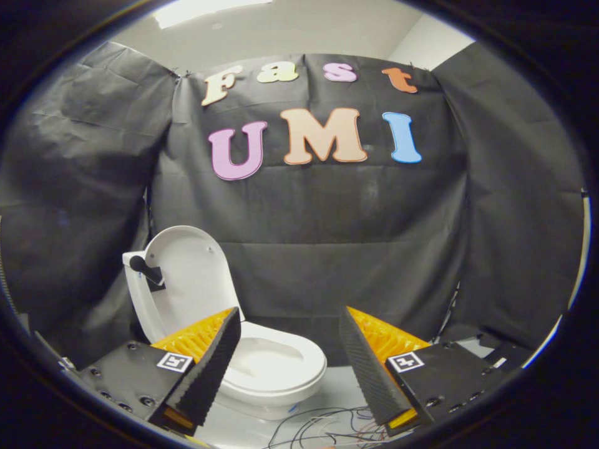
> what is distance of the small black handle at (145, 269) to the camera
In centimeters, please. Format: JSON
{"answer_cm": 36.5}
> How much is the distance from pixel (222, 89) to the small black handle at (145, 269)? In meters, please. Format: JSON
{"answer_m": 1.042}
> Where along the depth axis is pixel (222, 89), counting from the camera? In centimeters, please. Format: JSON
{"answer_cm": 79.7}
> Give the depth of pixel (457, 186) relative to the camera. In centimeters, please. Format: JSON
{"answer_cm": 70.7}
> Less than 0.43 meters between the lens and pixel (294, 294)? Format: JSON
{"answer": false}
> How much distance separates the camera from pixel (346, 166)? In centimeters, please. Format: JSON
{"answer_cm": 75.4}
